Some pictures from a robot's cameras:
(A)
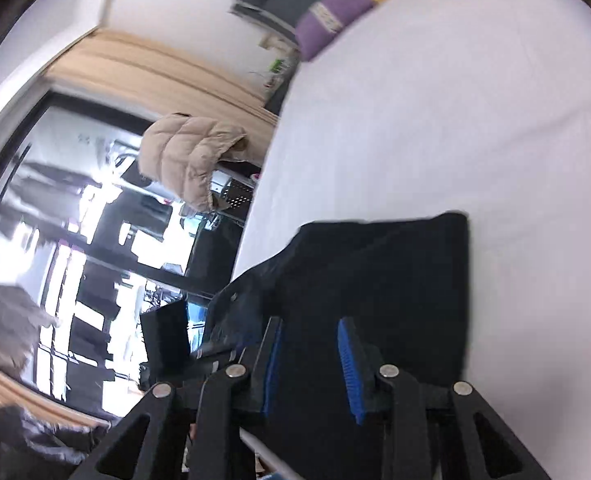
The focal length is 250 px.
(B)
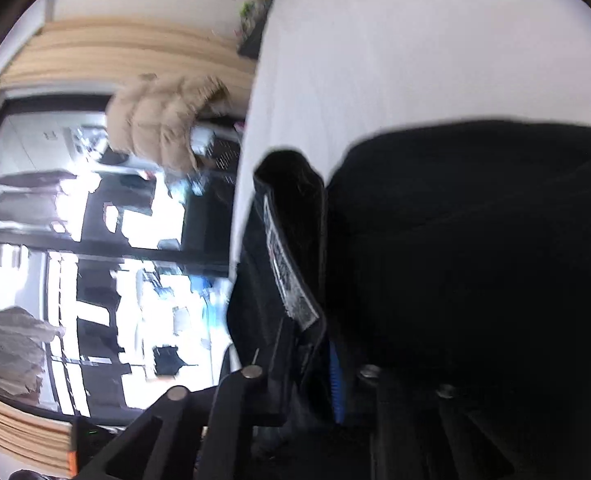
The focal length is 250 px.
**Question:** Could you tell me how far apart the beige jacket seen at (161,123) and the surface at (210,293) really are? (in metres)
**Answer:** 1.75 m or so.

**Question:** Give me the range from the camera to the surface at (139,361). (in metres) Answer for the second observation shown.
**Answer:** It's roughly 1.84 m from the lens.

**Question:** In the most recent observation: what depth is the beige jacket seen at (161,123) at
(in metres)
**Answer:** It's about 0.97 m away.

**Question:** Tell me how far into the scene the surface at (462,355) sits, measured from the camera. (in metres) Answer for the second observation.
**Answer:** 0.10 m or so.

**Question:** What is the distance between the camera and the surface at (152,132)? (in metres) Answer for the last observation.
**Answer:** I'd estimate 0.97 m.

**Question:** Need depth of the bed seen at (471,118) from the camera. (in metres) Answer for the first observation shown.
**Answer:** Depth: 0.18 m.

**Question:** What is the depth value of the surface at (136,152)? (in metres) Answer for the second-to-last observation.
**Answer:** Roughly 1.71 m.

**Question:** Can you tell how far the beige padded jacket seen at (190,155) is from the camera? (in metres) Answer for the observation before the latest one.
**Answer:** Maybe 1.21 m.

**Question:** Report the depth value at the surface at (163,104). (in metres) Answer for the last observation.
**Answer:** Close to 0.97 m.

